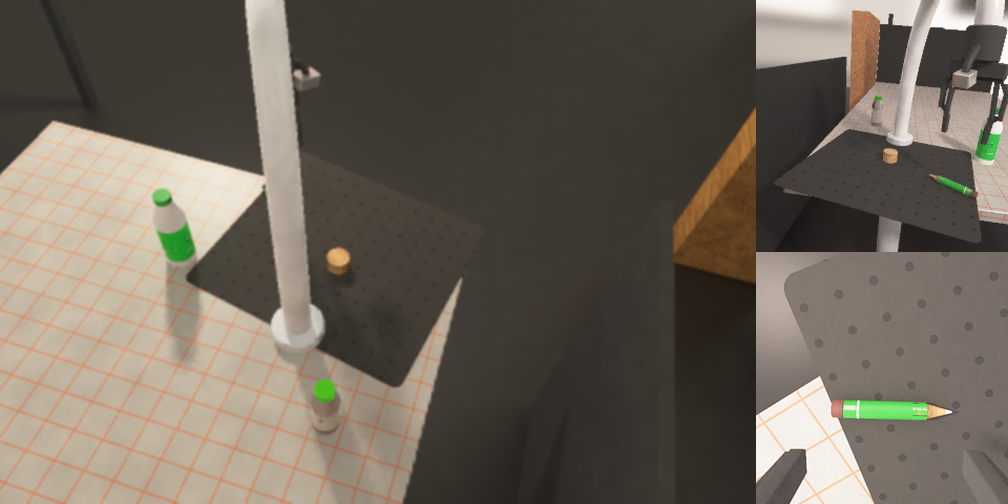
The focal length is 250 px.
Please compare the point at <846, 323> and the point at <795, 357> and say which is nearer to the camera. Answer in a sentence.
The point at <846, 323> sits closer.
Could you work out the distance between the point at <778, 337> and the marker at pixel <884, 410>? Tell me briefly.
Somewhere around 77.2 cm.
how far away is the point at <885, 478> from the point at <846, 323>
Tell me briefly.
16.7 cm or so.
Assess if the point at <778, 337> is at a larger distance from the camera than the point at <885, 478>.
Yes
